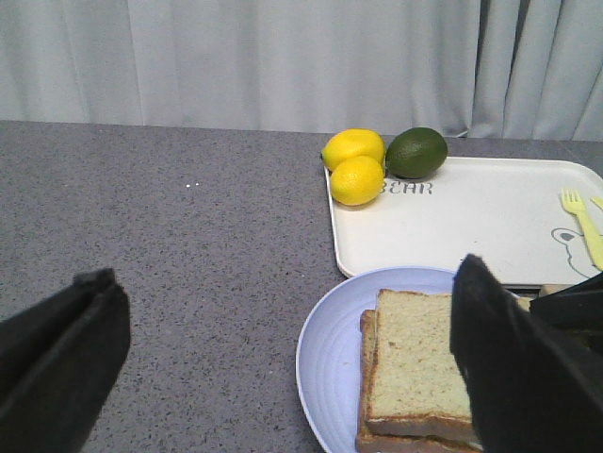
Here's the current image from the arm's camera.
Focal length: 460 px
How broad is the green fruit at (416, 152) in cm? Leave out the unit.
8.0
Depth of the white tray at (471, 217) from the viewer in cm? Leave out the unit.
56.6
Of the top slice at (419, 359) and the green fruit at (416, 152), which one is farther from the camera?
green fruit
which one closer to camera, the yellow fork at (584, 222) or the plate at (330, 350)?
plate
